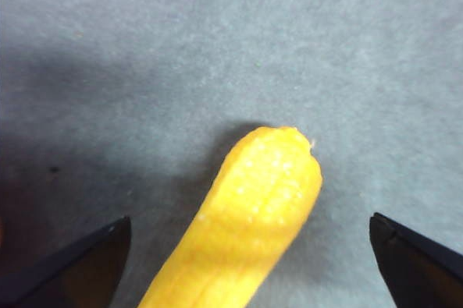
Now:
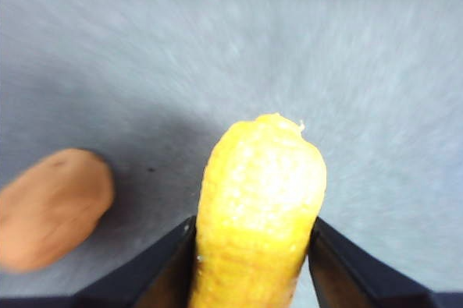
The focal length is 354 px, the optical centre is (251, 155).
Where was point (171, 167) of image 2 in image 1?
[86, 160]
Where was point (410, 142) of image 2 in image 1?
[429, 49]
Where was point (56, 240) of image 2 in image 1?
out of view
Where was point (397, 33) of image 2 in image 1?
out of view
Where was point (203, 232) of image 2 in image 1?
moved
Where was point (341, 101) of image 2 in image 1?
[320, 6]
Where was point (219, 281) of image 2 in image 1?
moved
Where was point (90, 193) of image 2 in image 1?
out of view
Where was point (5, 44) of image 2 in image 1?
out of view
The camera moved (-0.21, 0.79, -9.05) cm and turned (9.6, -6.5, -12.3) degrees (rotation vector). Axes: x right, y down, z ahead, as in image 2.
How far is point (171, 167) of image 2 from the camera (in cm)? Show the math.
Match in image 1: (86, 160)
Lens distortion: small
Without the rotation = (86, 160) rotated by (-9.6, 6.5, 12.3) degrees = (128, 188)
Disparity in x = 128 − 171 = -43 px
Pixels from centre = 128 − 251 = -123 px
Depth = (focal length × move right − pixels from centre × move ahead) / disparity = (354 × (-0.21) − (-123) × (-9.05)) / (-43) = (-74.34 − 1113.15) / (-43) = -1187.49 / (-43) = 27.6 cm
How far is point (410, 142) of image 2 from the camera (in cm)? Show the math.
Match in image 1: (429, 49)
Lens distortion: small
Without the rotation = (429, 49) rotated by (-9.6, 6.5, 12.3) degrees = (490, 151)
Disparity in x = 490 − 410 = 80 px
Pixels from centre = 490 − 251 = 239 px
Depth = (focal length × move right − pixels from centre × move ahead) / disparity = (354 × (-0.21) − 239 × (-9.05)) / 80 = (-74.34 − (-2162.95)) / 80 = 2088.61 / 80 = 26.1 cm
